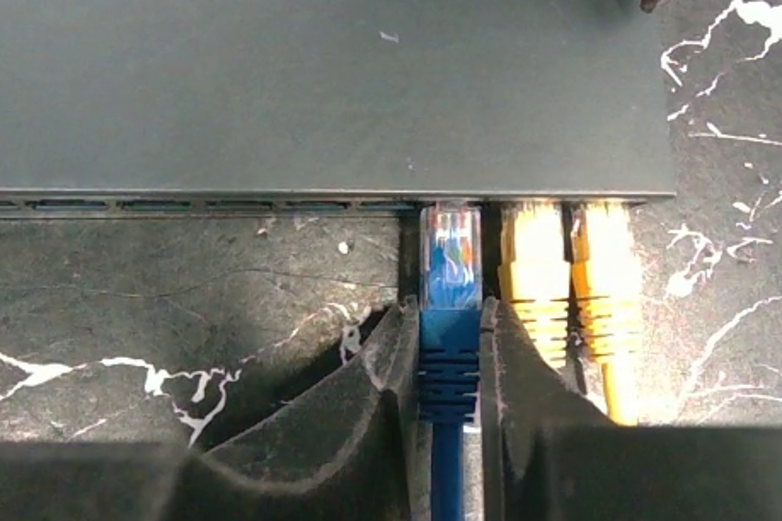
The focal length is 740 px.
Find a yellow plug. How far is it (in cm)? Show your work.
Pixel: (532, 239)
Edges: (501, 285), (569, 285)
Apparent size = 569 - 501 = 68 px
Actual size ~ 1.4 cm
Distance from the camera = focal length * actual size / apparent size = 740 * 1.4 / 68 = 15.2 cm
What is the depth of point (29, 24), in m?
0.12
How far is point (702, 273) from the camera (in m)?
0.18
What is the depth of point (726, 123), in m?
0.20
